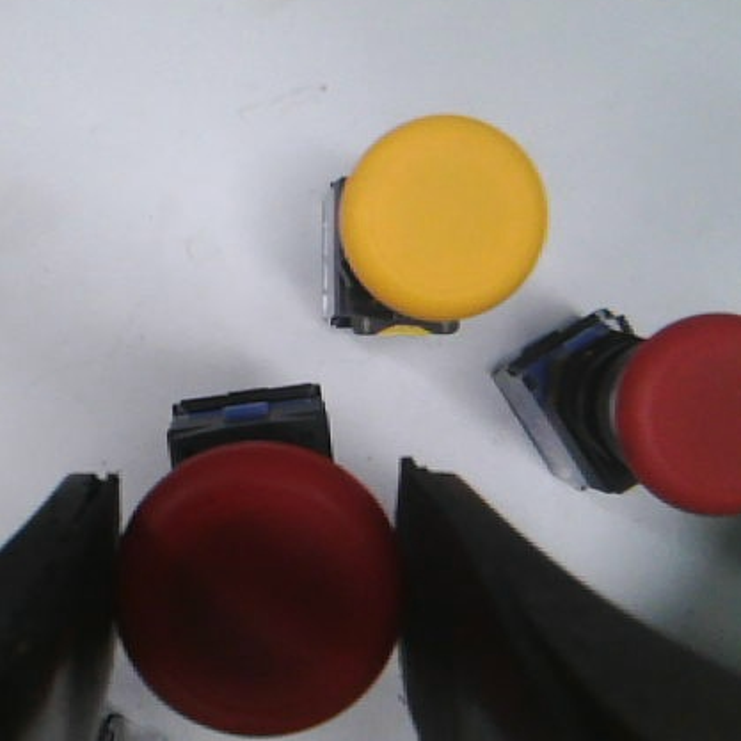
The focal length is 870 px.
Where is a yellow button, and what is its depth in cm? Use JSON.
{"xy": [441, 215], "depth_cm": 15.9}
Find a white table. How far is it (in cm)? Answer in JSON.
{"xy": [43, 212], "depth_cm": 23.1}
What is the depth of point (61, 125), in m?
0.231
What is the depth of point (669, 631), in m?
0.233
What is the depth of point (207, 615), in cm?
11.4
